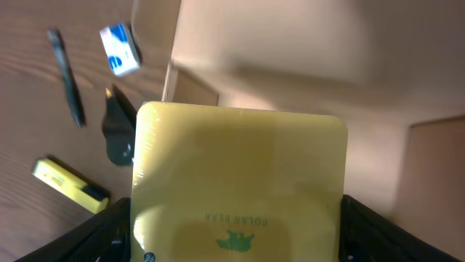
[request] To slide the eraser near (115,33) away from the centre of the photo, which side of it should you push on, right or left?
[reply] right
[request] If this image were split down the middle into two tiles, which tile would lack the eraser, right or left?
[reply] right
